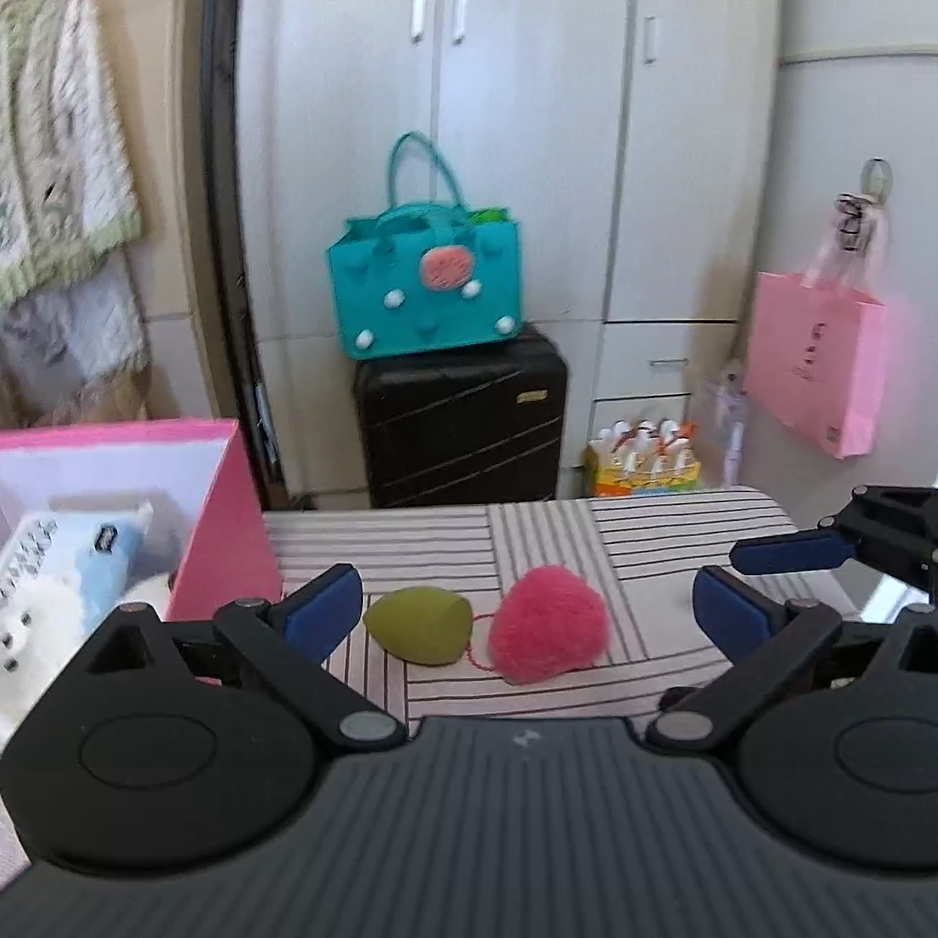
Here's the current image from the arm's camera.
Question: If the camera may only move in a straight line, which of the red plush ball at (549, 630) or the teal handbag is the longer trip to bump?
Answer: The teal handbag.

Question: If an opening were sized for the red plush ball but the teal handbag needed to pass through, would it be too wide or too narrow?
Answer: Too narrow.

